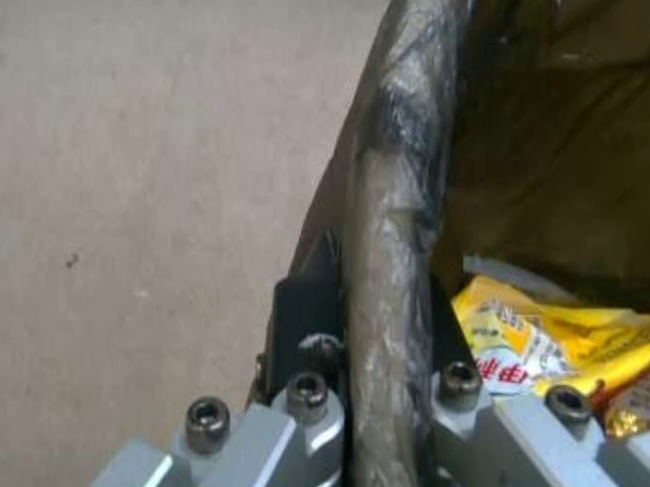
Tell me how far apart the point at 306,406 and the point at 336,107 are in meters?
0.79

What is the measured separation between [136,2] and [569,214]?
1.01 m

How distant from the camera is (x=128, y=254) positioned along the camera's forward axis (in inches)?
25.84

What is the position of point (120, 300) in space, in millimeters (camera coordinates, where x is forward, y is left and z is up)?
(616, 264, -55)

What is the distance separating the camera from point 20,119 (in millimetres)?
797

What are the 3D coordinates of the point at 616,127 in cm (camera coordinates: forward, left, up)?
(22.0, -12.3, 3.7)

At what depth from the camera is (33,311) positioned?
1.954 feet

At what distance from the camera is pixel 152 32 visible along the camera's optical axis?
967 mm

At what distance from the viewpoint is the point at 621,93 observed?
0.688ft

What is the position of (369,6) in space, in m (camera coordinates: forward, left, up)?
(1.063, -0.093, 0.376)

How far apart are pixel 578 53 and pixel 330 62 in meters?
0.77

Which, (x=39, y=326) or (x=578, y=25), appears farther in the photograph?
(x=39, y=326)

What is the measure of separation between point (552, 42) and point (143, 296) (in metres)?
0.55

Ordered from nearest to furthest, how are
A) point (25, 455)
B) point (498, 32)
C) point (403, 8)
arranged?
point (403, 8), point (498, 32), point (25, 455)

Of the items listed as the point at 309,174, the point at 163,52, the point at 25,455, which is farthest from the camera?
the point at 163,52

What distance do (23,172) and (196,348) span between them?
0.39 metres

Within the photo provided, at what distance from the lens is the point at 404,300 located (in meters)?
0.11

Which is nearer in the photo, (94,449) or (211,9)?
(94,449)

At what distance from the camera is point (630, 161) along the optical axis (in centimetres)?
22.7

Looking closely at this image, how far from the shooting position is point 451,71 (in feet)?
0.46

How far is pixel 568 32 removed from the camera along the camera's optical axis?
0.622 feet

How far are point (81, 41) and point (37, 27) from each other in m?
0.11

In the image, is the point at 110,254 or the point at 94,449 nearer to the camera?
the point at 94,449
